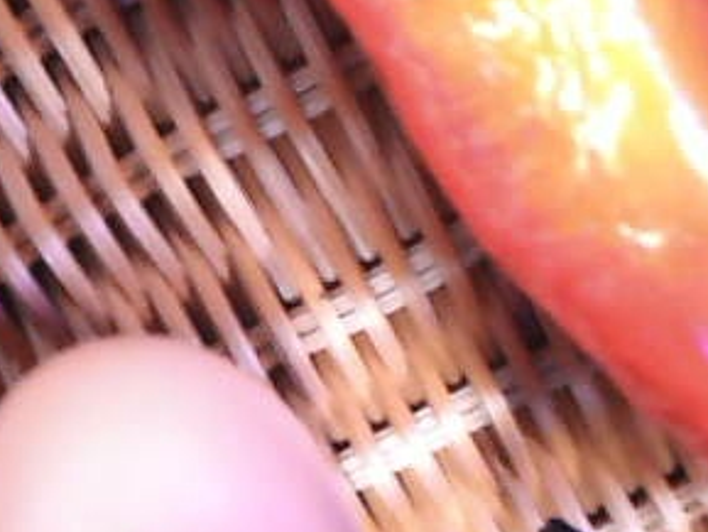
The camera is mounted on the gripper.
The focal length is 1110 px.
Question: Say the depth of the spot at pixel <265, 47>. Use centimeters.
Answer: That's 12.3 cm.

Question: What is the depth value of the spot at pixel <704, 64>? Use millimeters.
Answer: 104 mm, roughly.

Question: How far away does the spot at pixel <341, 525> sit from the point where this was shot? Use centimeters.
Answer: It's 11.8 cm away.

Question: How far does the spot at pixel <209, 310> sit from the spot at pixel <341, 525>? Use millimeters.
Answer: About 29 mm apart.

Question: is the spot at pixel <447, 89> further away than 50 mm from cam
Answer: Yes.

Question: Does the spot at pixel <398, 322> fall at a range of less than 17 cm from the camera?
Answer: Yes.

